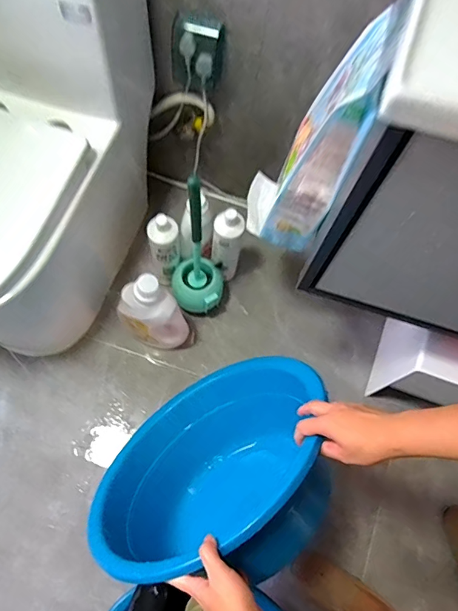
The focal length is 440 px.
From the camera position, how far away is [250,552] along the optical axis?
57.4 centimetres

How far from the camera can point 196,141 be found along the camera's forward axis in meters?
1.202

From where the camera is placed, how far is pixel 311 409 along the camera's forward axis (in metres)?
0.604

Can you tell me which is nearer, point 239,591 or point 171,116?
point 239,591

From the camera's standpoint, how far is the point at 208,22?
37.85 inches

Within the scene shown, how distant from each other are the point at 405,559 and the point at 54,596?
0.862m

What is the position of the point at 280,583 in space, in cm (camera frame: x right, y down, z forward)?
(12.1, 65.5, 97.2)

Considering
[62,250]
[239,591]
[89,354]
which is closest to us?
[239,591]

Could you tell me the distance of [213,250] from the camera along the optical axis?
1.188 m

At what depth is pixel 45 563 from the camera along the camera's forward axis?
0.957 meters

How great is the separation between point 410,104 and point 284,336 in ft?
2.831

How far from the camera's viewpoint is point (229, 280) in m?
1.254

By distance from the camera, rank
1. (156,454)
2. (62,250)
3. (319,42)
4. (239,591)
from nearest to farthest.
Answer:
1. (239,591)
2. (156,454)
3. (319,42)
4. (62,250)

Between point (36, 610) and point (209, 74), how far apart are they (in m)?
1.296

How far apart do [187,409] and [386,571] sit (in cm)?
64.7

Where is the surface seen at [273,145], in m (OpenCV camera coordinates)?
(0.103, -0.389, 1.189)

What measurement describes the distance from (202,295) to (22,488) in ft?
2.255

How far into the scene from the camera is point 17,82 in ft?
3.233

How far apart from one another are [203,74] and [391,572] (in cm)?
122.9

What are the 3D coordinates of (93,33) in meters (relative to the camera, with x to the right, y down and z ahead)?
(-0.245, -0.472, 0.826)

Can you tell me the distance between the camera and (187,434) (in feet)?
2.908

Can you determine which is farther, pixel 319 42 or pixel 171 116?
pixel 171 116

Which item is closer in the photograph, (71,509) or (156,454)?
(156,454)
